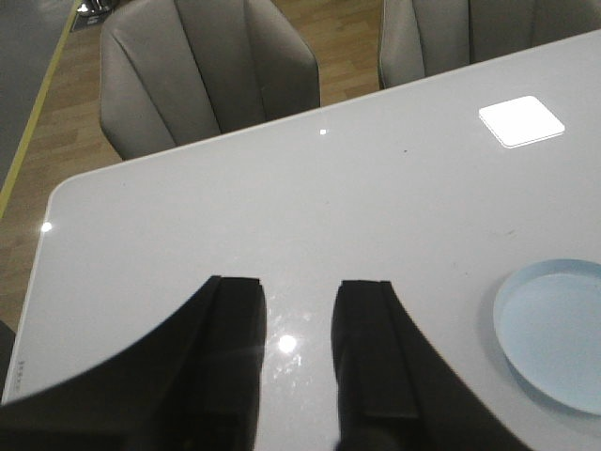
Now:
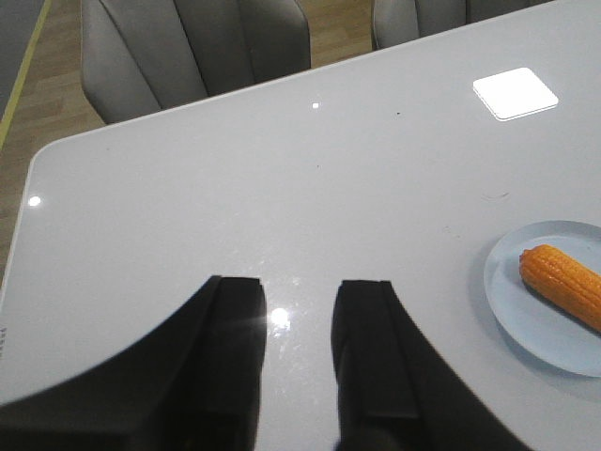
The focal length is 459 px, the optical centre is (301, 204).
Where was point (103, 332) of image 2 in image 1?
hidden
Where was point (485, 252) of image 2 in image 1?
[492, 288]
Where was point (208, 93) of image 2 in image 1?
[220, 129]
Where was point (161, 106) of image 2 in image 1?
[174, 140]
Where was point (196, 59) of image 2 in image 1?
[209, 95]
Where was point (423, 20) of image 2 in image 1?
[428, 58]
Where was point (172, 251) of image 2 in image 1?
[185, 285]
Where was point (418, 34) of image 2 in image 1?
[423, 71]
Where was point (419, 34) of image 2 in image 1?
[424, 71]
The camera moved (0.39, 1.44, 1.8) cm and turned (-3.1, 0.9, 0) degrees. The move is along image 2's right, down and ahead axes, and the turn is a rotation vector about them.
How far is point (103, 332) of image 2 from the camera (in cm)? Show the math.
Same point in image 1: hidden, so can't triangulate
Depth: about 57.4 cm
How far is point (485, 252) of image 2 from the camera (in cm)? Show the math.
Same point in image 1: (492, 288)
Lens distortion: small
Corrected for the turn = (492, 288) rotated by (3.1, -0.9, 0) degrees = (482, 262)
Disparity in y = 262 - 252 = 10 px
Pixels from centre = 262 - 204 = 58 px
Depth = (focal length * move down - pixels from centre * move ahead) / disparity = (459 * 1.44 - 58 * 1.8) / 10 = (660.96 - 104.4) / 10 = 556.56 / 10 = 55.7 cm
